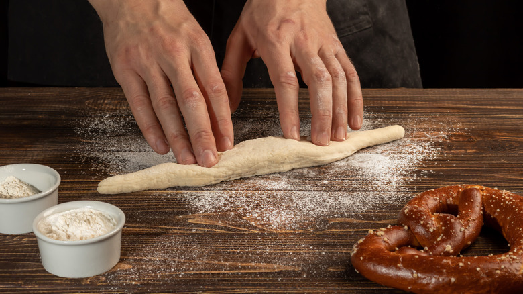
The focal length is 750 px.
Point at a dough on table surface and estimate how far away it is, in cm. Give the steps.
Position in the image: (248, 162)
Endpoints: (98, 189), (403, 133)
Size in pixels = sqrt((403 - 98)^2 + (189 - 133)^2) = 310 px
Physical size: about 36.0 cm
Distance = focal length * physical size / size in pixels = 750 * 36.0 / 310 = 87.1 cm
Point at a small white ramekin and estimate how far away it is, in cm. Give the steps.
Position in the image: (82, 249)
Endpoints: (40, 256), (121, 233)
Size in pixels = sqrt((121 - 40)^2 + (256 - 233)^2) = 84 px
Physical size: about 7.7 cm
Distance = focal length * physical size / size in pixels = 750 * 7.7 / 84 = 68.8 cm
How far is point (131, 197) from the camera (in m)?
0.827
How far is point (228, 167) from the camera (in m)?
0.851
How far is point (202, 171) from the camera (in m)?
0.841
